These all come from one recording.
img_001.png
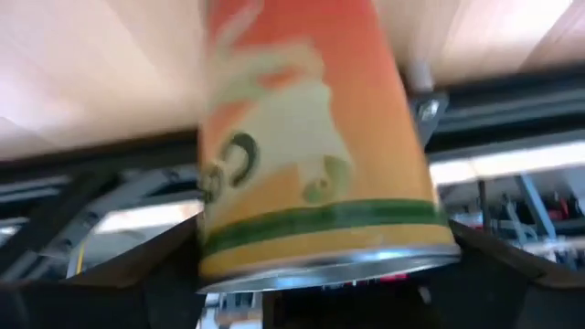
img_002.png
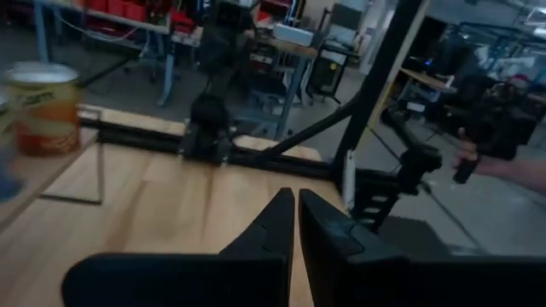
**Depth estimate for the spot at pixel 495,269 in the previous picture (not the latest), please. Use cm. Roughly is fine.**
7 centimeters.

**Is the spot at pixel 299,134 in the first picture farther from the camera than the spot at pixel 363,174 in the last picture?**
No.

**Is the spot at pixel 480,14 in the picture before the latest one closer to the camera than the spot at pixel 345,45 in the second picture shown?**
Yes.

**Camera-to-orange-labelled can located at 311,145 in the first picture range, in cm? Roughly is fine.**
7 centimeters.

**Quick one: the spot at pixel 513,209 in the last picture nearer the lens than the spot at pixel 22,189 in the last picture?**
No.

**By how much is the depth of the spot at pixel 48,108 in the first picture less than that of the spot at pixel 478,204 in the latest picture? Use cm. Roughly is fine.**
306 centimeters.

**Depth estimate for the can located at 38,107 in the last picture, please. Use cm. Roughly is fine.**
31 centimeters.

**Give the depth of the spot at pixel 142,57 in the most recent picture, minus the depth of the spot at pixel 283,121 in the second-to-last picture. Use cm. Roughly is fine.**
328 centimeters.

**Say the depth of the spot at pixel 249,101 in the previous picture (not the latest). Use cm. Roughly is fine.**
7 centimeters.

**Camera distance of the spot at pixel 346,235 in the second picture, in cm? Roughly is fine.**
7 centimeters.

